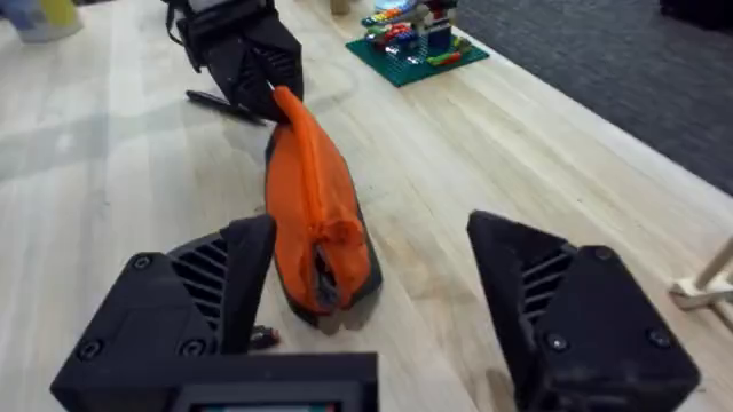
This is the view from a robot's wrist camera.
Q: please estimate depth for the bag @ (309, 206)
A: 0.294 m.
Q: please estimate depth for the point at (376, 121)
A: 0.512 m.
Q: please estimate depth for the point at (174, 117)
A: 0.556 m.
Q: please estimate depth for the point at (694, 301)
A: 0.297 m.
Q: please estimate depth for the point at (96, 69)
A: 0.682 m.
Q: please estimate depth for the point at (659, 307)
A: 0.303 m.
